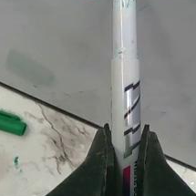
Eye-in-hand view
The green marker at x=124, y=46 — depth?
11.8 cm
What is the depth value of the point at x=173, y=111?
21.0 cm
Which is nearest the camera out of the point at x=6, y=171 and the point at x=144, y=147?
the point at x=144, y=147
